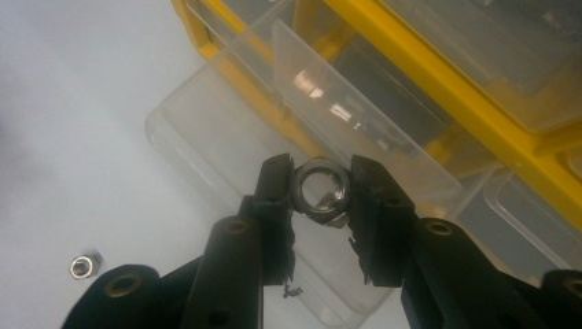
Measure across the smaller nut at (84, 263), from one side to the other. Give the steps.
True size ≈ 2.2 cm
Edge pixels: (83, 255), (88, 278)
Apparent size = sqrt((88 - 83)^2 + (278 - 255)^2) = 24 px
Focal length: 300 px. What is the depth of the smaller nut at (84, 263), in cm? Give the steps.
Depth = focal length * true size / apparent size = 300 * 2.2 / 24 = 27.5 cm
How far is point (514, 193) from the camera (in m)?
0.122
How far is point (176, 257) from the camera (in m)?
0.300
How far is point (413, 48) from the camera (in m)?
0.117
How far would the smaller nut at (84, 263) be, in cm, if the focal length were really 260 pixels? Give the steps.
Depth = focal length * true size / apparent size = 260 * 2.2 / 24 = 23.8 cm
